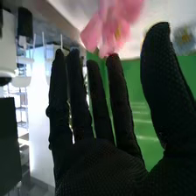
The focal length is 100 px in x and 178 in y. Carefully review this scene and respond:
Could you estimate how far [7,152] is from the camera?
0.627 m

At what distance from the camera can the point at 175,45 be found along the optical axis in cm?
20.0

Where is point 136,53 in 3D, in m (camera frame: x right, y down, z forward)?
(0.120, -0.079, 0.319)

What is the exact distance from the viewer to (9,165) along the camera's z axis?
629mm

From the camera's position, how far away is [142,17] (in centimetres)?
16.0

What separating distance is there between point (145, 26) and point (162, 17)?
0.029m

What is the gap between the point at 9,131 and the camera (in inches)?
25.55

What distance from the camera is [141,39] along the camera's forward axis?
0.230 m

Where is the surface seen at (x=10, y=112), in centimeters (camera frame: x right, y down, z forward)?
(-60.4, 5.8, 66.6)

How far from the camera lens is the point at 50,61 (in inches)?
102.61

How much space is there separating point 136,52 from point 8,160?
2.715 feet

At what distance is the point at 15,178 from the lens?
25.84 inches

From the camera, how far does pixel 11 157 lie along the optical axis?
647 mm

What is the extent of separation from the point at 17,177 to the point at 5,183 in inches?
2.52

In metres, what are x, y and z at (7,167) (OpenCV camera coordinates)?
(-0.578, 0.250, 0.621)
